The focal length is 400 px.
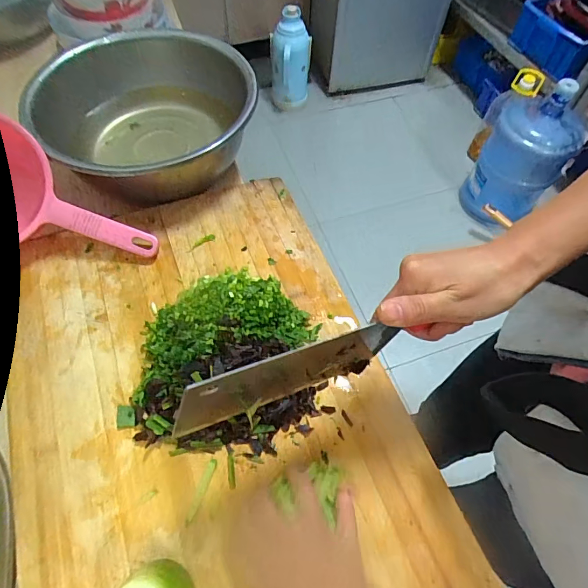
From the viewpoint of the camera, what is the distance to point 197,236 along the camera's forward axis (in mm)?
496

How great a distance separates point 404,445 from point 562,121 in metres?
1.25

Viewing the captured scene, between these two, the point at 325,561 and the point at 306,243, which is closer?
the point at 325,561

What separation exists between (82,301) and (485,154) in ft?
4.67

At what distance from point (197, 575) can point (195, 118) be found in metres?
0.56

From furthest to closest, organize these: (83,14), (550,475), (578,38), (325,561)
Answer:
1. (578,38)
2. (83,14)
3. (325,561)
4. (550,475)

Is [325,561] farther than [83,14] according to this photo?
No

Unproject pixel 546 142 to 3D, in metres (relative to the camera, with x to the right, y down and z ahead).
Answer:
(0.767, -0.461, 1.224)

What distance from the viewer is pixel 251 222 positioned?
1.681 feet

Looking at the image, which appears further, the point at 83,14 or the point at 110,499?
the point at 83,14

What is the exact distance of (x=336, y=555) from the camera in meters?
0.33

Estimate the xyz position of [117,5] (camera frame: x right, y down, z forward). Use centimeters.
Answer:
(-25.9, -42.3, 59.0)

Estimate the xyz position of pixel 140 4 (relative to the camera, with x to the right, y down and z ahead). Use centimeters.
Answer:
(-23.4, -44.3, 61.6)

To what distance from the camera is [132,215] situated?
0.51 m

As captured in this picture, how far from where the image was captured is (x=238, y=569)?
0.33m

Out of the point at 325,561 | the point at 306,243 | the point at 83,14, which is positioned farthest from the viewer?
the point at 83,14

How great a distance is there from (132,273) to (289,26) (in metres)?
1.35

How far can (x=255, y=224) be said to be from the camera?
1.678ft

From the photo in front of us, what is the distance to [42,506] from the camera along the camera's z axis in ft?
1.15

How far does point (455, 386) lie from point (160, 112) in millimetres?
575

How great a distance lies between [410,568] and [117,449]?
276 millimetres

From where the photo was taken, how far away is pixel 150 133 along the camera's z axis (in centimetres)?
58.3

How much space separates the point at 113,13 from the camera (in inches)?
23.43
